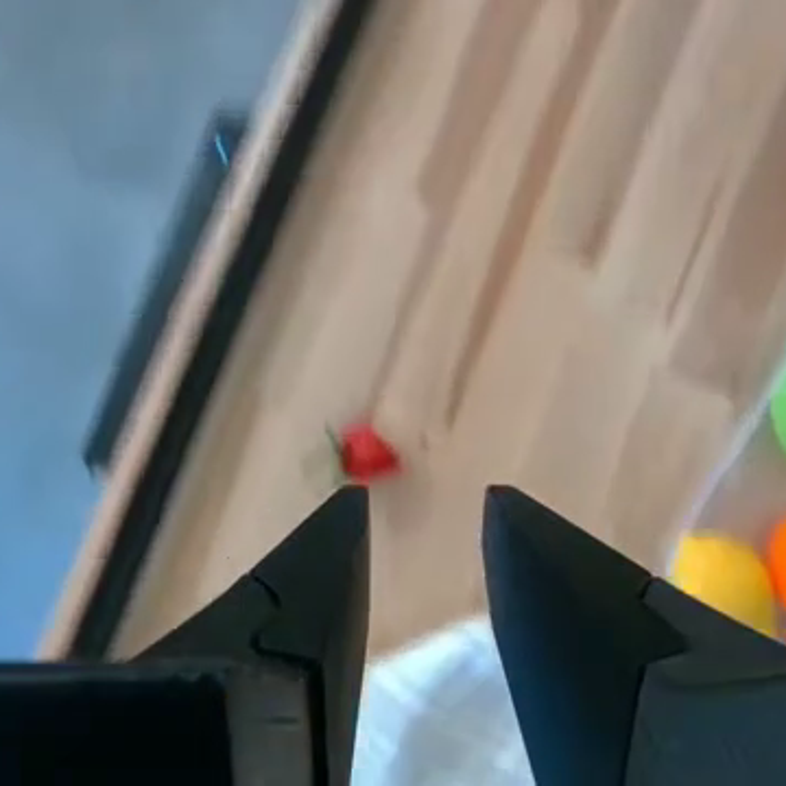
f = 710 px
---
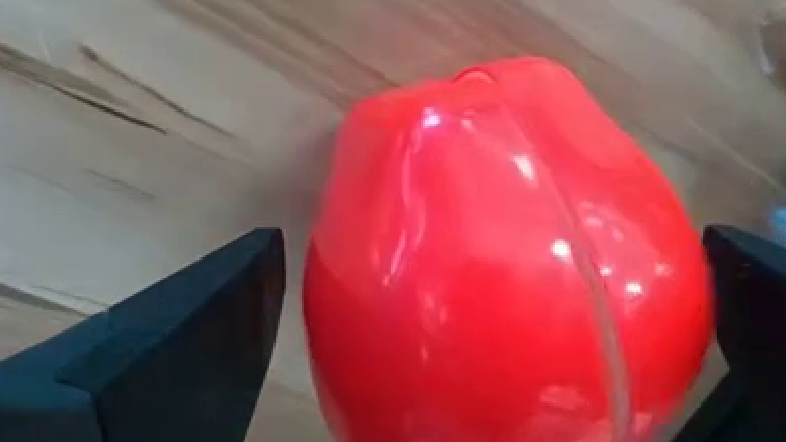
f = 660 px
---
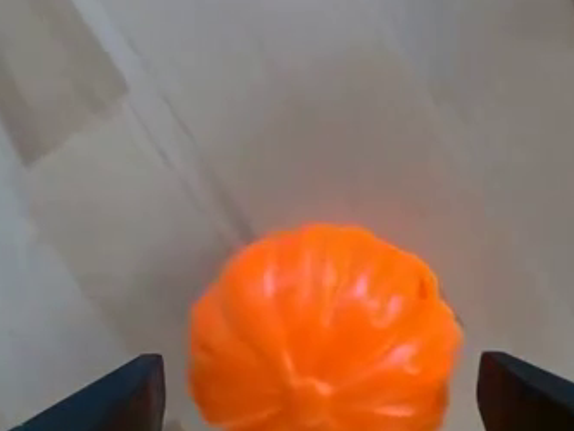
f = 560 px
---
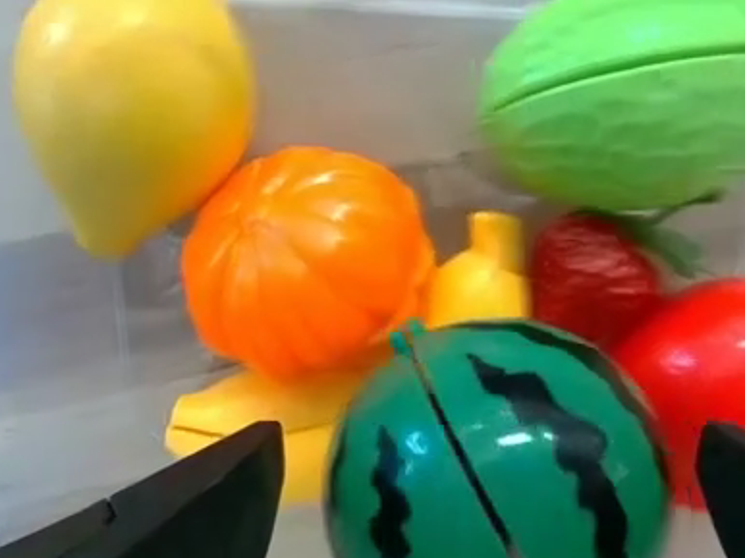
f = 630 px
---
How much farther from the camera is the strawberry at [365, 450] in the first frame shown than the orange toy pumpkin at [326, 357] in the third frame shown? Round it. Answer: 32 cm
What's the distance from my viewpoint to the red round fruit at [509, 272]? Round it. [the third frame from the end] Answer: 8 cm
